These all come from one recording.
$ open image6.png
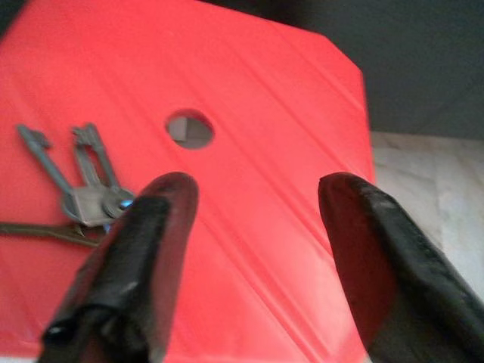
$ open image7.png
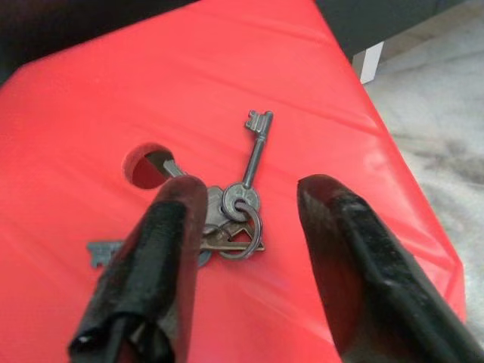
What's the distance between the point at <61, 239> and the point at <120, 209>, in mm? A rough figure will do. 33 millimeters
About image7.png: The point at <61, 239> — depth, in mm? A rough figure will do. 156 millimeters
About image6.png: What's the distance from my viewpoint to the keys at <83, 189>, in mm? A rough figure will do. 155 millimeters
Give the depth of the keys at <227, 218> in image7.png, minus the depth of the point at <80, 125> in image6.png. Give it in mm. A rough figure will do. -35 millimeters
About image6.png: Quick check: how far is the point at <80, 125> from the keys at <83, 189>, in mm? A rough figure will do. 46 millimeters
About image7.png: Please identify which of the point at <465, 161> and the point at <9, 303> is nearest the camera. the point at <9, 303>
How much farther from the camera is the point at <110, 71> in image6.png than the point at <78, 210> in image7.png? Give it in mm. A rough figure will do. 39 millimeters
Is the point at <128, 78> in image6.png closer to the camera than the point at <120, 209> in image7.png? no
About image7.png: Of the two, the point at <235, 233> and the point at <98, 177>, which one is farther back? the point at <98, 177>
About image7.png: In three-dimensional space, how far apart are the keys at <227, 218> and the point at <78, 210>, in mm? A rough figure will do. 83 millimeters
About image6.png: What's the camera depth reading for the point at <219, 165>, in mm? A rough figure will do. 187 millimeters
